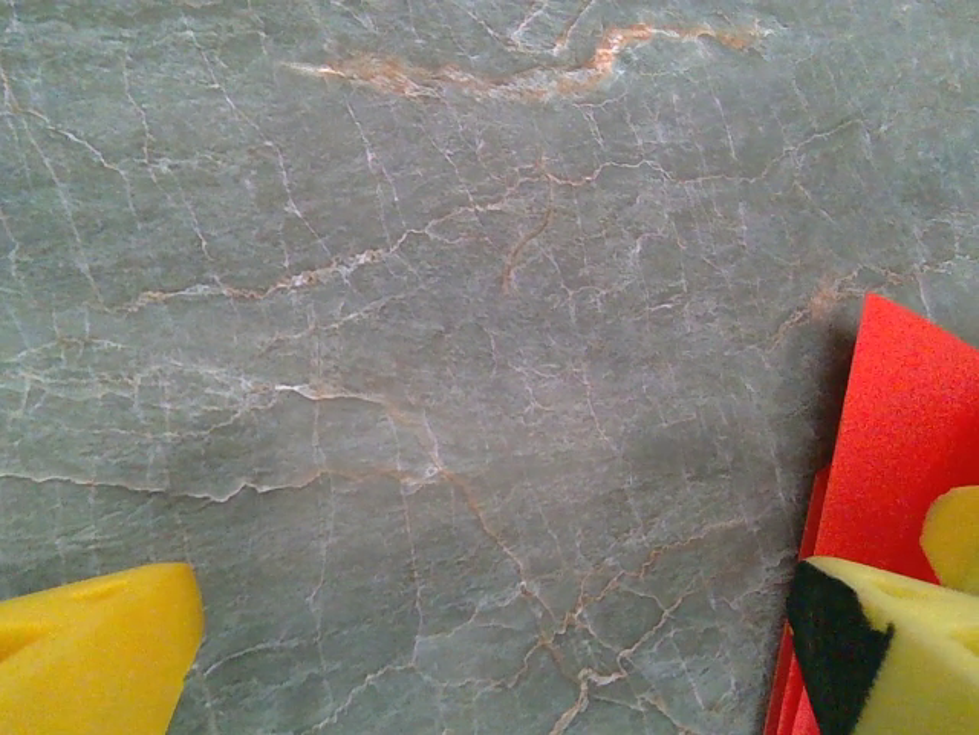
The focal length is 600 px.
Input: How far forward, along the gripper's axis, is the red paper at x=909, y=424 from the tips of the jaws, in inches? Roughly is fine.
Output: Around 4 in to go.
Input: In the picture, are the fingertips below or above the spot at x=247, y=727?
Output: The fingertips appear above the spot at x=247, y=727 in the picture.
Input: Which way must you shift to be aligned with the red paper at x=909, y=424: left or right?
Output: Looks like right.
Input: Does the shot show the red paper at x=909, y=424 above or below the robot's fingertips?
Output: The red paper at x=909, y=424 appears above the robot's fingertips in the shot.
